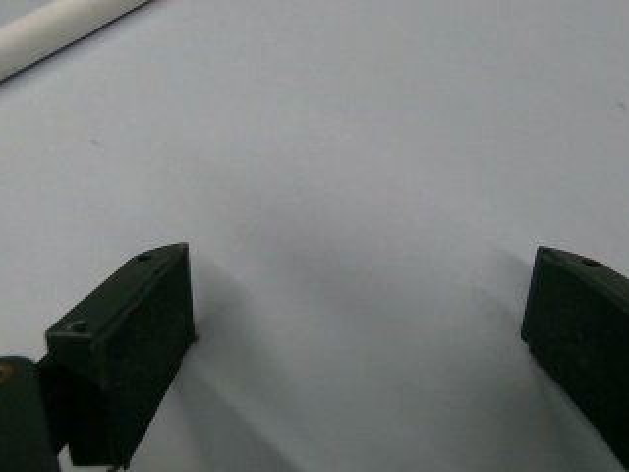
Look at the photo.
What's the camera's distance to the spot at pixel (331, 439) in cm? A rough figure will do. Format: JSON -> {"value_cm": 9}
Would you say the spot at pixel (325, 319) sits under 21 centimeters away from the camera? Format: JSON -> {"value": true}
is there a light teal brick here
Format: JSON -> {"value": false}
